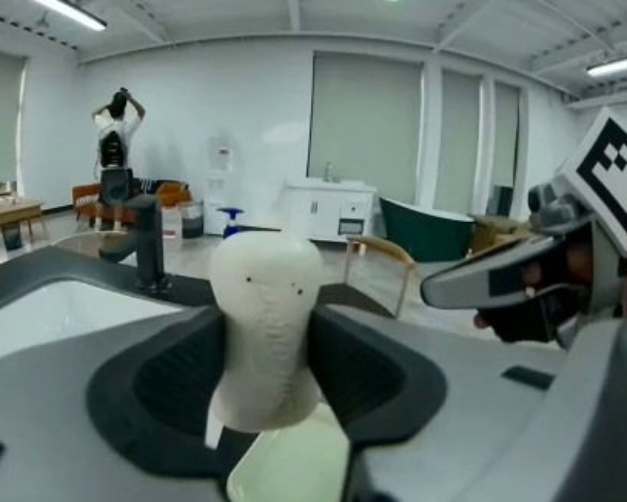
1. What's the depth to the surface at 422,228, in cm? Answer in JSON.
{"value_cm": 244.1}
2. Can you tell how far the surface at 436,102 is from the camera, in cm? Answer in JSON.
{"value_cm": 257.7}
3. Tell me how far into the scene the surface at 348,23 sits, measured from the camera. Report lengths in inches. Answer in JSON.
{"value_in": 78.2}
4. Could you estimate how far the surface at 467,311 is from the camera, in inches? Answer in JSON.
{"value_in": 68.9}
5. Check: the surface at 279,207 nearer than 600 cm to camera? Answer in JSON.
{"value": true}
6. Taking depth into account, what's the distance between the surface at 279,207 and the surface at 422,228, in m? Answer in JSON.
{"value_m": 1.700}
